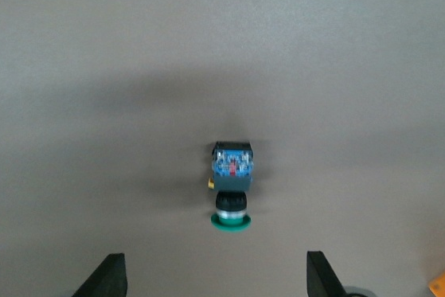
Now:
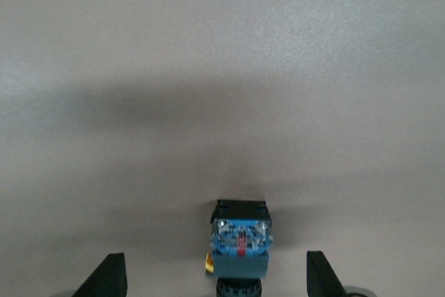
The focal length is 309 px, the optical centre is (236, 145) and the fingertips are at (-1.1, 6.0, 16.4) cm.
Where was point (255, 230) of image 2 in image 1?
[242, 157]
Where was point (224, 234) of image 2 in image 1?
[220, 161]
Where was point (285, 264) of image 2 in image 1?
[263, 188]
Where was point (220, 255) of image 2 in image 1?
[218, 176]
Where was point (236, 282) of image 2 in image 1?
[229, 194]
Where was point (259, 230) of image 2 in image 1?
[244, 158]
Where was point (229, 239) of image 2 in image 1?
[224, 164]
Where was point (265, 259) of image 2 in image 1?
[248, 178]
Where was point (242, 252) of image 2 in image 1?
[233, 173]
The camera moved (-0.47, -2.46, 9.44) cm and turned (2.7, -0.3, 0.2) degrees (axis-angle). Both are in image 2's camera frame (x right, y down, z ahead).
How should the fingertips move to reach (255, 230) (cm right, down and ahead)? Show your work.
Match in image 1: (242, 157)
Lens distortion: small
With the camera's turn undone = (242, 157) rotated by (-2.7, 0.3, -0.2) degrees = (244, 172)
Shift in y = 172 - 230 = -58 px
Pixels from centre = 172 - 145 = 27 px
Depth = (focal length * move down - pixels from centre * move ahead) / shift = (309 * (-2.46) - 27 * 9.44) / (-58) = (-760.14 - 254.88) / (-58) = -1015.02 / (-58) = 17.5 cm
Right of the camera = (x - centre x) * depth / focal length = (255 - 236) * 17.5 / 309 = 1.1 cm
Down from the camera = (y - centre y) * depth / focal length = (230 - 145) * 17.5 / 309 = 4.8 cm
Offset = (right, down, depth) - fingertips = (1.1, 4.8, 17.5) - (-1.1, 6.0, 16.4) = (2.2, -1.2, 1.1) cm
Between the fingers? maybe
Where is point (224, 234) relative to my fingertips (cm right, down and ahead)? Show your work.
Match in image 1: (220, 161)
Lens distortion: small
With the camera's turn undone = (220, 161) rotated by (-2.7, 0.3, -0.2) degrees = (222, 176)
Shift in y = 176 - 234 = -58 px
Pixels from centre = 176 - 145 = 31 px
Depth = (focal length * move down - pixels from centre * move ahead) / shift = (309 * (-2.46) - 31 * 9.44) / (-58) = (-760.14 - 292.64) / (-58) = -1052.78 / (-58) = 18.2 cm
Right of the camera = (x - centre x) * depth / focal length = (224 - 236) * 18.2 / 309 = -0.7 cm
Down from the camera = (y - centre y) * depth / focal length = (234 - 145) * 18.2 / 309 = 5.2 cm
Offset = (right, down, depth) - fingertips = (-0.7, 5.2, 18.2) - (-1.1, 6.0, 16.4) = (0.4, -0.8, 1.8) cm
Between the fingers? no
